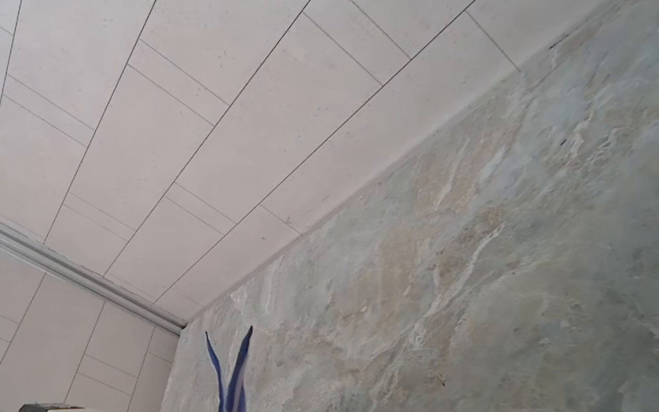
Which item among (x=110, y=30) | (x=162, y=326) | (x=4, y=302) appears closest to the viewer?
(x=110, y=30)

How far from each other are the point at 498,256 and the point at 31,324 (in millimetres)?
786

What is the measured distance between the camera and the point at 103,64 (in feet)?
1.785

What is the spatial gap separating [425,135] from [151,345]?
2.186 ft

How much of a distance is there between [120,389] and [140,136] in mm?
492

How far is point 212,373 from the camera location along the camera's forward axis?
2.229 ft

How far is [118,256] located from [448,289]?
2.042ft

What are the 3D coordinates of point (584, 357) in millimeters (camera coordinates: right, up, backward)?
(155, -92, -316)

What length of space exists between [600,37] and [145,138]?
0.503 m

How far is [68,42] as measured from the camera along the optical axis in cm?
52.5

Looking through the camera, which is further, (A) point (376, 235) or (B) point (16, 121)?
(B) point (16, 121)

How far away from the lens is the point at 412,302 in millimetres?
447

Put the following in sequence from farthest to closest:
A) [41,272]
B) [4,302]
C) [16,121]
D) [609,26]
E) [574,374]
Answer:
[41,272], [4,302], [16,121], [609,26], [574,374]

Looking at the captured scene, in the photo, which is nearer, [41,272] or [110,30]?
[110,30]

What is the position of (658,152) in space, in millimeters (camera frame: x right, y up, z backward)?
(207, 27, -367)

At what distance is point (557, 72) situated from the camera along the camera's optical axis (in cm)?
48.5

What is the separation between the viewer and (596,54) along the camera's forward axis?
1.512 feet

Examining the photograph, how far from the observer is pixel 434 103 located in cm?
57.3

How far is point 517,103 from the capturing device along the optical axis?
500mm

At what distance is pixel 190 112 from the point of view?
588 millimetres

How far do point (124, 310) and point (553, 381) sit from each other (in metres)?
0.808

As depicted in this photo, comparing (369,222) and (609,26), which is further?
(369,222)

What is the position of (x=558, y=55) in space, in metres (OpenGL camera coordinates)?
(0.196, 0.120, -0.496)
